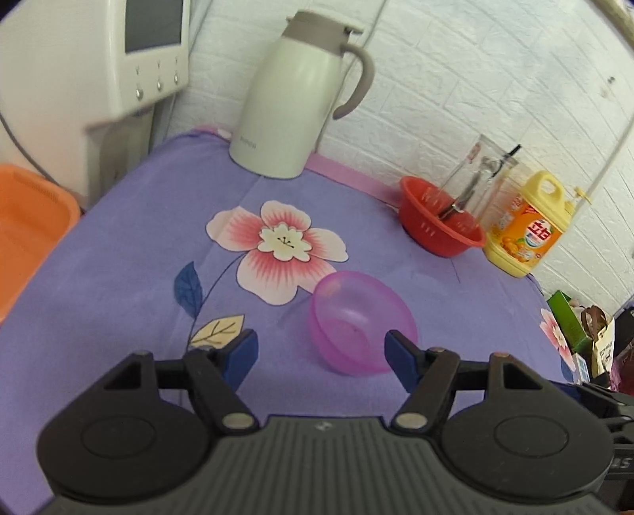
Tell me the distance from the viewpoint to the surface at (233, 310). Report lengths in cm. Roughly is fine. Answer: roughly 24 cm
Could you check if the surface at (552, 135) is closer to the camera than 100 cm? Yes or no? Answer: yes
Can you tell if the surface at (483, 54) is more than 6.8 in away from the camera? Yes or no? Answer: yes
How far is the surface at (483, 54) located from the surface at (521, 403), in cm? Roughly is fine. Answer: roughly 58 cm
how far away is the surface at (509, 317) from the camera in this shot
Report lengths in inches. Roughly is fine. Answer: roughly 17 in
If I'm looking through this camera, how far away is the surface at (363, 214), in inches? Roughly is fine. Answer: roughly 18 in
